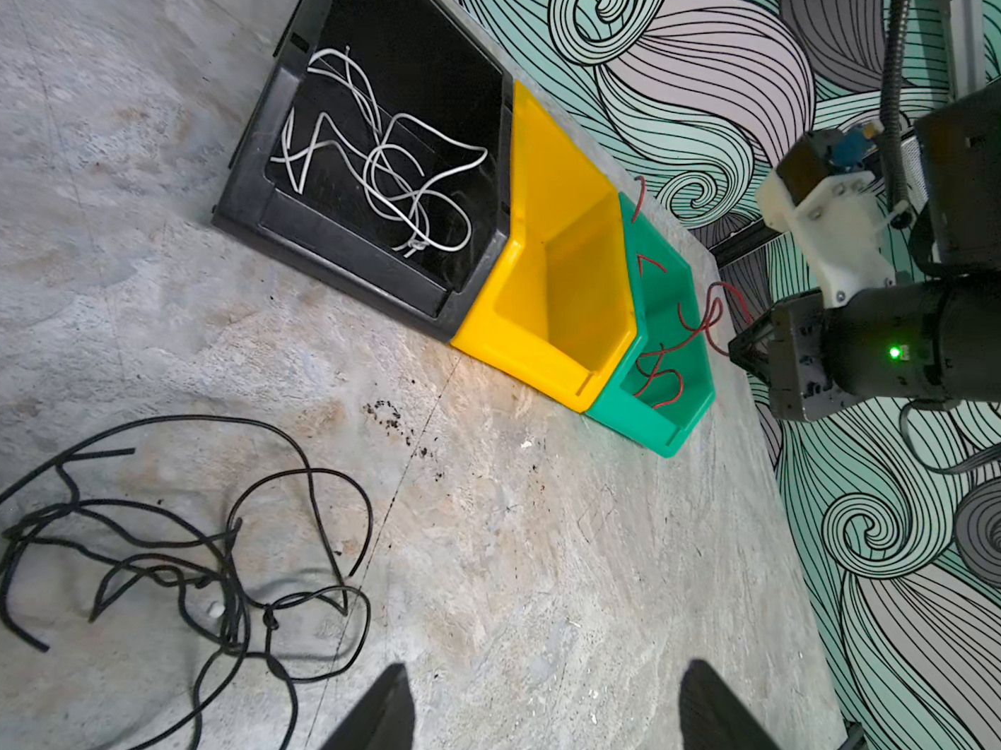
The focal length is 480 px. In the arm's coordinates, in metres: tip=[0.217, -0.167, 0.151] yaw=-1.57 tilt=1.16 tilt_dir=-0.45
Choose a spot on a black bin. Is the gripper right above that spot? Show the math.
Black bin: pixel (318, 252)
Spot straight below the gripper: (269, 692)
Error right in the image ≈ -0.034 m (measured in the arm's xy plane; from this camera angle, the point appears right of the landing spot)
Error up in the image ≈ 0.168 m
Image right, in the arm's axes = (cos(yaw), sin(yaw)) = (cos(-1.57), sin(-1.57)) = (0.001, -1.000)
Image up, in the arm's axes = (-sin(yaw), cos(yaw)) = (1.000, 0.001)
Move = error right * image right + error up * image up = -0.034 * (0.001, -1.000) + 0.168 * (1.000, 0.001) = (0.168, 0.034) m
Target = tip + move = (0.217, -0.167) + (0.168, 0.034) = (0.385, -0.133) m
Distance to move = sqrt(0.168^2 + 0.034^2) = 0.171 m
Lined up (within 0.02 m)? 0.171 >= 0.02, so no
